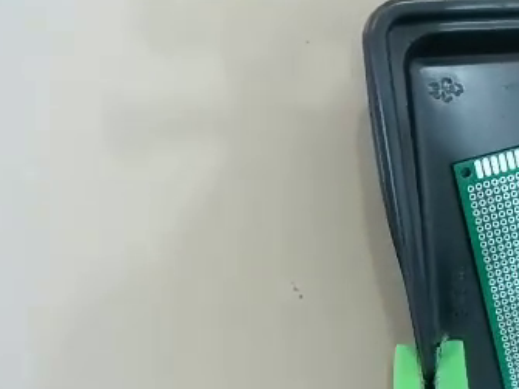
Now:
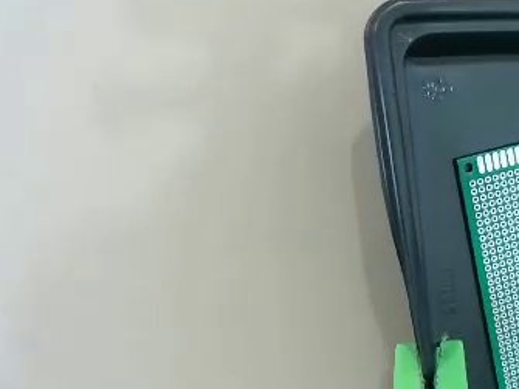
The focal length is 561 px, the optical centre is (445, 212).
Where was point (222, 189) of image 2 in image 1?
[26, 186]
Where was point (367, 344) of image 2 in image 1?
[172, 352]
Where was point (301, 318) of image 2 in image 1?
[104, 320]
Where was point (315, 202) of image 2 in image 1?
[106, 198]
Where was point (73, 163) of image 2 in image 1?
out of view
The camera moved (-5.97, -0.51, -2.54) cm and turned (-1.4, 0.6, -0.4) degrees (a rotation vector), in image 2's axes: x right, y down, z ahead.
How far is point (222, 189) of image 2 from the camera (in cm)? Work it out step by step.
Same point in image 1: (26, 186)
Lens distortion: too large to triangulate
Depth by eye ≈ 15.7 cm
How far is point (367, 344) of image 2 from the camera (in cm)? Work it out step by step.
Same point in image 1: (172, 352)
Lens distortion: too large to triangulate
Depth by eye ≈ 17.8 cm
